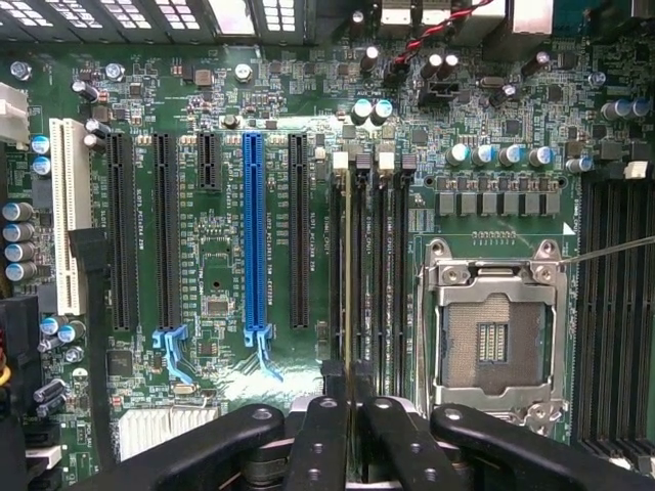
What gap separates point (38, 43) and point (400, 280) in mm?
201

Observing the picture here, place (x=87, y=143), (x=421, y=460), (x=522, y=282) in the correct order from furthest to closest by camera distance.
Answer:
(x=522, y=282), (x=87, y=143), (x=421, y=460)

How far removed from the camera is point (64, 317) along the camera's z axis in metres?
0.186

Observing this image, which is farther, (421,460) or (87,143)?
(87,143)

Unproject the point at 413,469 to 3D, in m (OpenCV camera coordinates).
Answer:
(0.017, 0.043, 0.078)

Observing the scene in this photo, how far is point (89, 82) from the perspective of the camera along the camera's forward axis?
0.185m

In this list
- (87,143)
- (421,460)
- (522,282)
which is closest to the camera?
(421,460)

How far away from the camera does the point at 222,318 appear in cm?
19.5

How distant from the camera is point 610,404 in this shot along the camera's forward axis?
0.204 m

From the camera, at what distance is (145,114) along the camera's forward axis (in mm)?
187

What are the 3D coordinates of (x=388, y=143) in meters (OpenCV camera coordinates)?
(0.029, -0.051, 0.192)

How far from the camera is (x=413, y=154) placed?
0.176 metres

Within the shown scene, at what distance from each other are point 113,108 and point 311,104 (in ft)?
0.304

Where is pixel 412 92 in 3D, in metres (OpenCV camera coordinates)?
(0.042, -0.076, 0.193)

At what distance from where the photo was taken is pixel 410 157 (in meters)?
0.176

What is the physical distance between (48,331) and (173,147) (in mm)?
103

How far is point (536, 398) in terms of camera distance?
0.658 feet

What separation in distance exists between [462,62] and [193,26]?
12.4cm

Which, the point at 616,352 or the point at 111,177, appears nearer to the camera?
the point at 111,177

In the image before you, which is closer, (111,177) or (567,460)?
(567,460)

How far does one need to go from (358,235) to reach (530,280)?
8.8cm

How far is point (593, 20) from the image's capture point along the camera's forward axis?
191mm

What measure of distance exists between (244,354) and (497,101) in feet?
0.570
